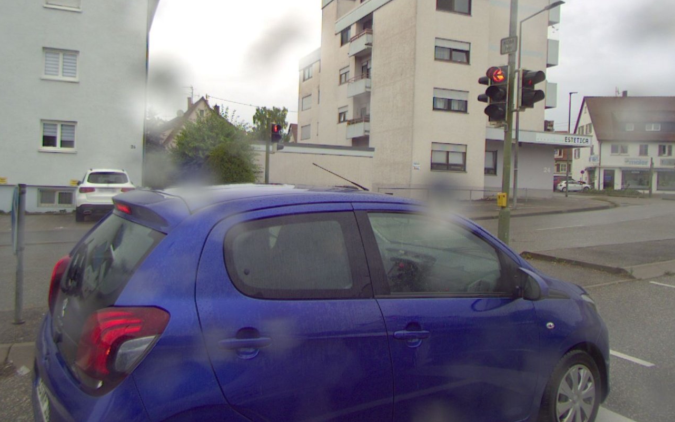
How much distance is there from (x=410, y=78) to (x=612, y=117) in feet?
176

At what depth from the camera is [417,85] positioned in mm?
29647

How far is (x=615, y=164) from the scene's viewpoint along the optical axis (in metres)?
71.4

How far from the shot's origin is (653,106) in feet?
241

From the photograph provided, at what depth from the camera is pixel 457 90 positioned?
1218 inches

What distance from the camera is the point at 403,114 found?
99.1 feet

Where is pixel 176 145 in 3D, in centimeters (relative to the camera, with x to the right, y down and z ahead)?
(-570, -223, 1772)

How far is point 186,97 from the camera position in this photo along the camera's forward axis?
6599cm

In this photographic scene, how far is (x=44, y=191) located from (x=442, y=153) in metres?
21.2

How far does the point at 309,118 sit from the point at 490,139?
19.2m

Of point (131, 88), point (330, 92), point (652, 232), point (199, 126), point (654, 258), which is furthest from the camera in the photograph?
point (330, 92)

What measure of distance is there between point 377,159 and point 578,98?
5540cm

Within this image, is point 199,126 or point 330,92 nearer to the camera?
point 199,126

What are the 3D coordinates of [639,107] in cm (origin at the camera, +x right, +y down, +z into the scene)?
(4026, -1356, 7357)

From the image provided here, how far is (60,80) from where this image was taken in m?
18.5

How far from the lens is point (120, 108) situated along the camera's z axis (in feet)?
64.1

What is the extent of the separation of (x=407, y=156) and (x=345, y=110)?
28.8 feet

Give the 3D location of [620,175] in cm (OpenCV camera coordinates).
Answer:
(3372, -418, 6598)

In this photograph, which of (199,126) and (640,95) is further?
(640,95)

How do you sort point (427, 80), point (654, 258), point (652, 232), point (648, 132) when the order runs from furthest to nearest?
point (648, 132)
point (427, 80)
point (652, 232)
point (654, 258)

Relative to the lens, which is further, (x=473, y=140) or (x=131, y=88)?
(x=473, y=140)

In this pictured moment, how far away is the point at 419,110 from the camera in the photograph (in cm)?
2984

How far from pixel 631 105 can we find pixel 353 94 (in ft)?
178
